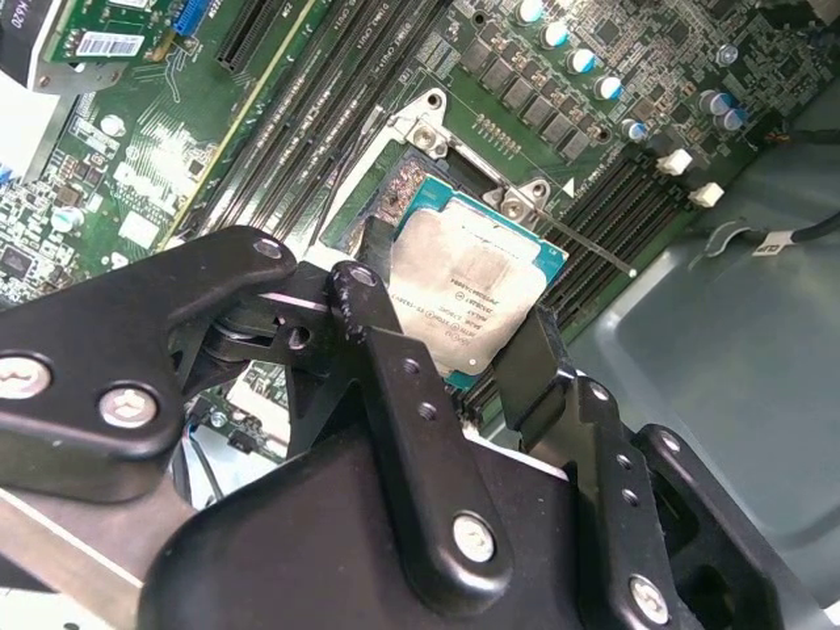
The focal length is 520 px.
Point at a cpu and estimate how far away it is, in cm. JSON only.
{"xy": [474, 292], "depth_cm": 14.4}
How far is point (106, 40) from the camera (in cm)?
14.5
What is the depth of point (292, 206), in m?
0.216
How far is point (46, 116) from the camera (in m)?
0.191
